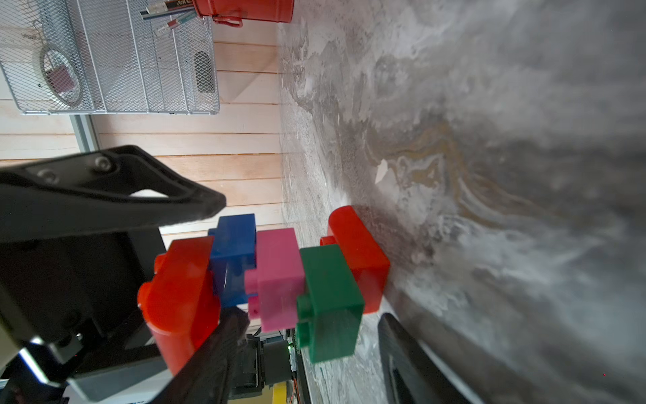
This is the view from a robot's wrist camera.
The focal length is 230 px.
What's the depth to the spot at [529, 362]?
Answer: 4.8 cm
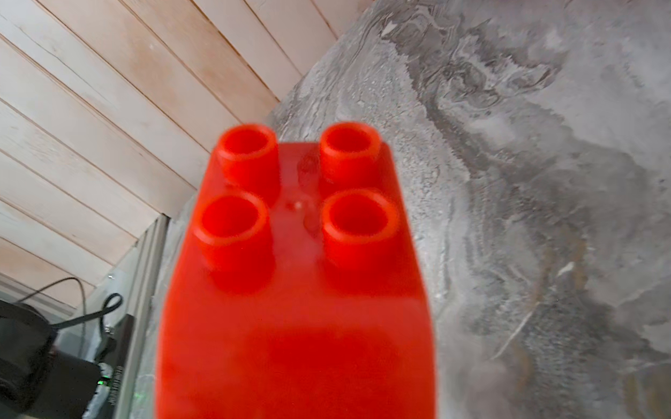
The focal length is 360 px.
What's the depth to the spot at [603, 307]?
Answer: 14.0 cm
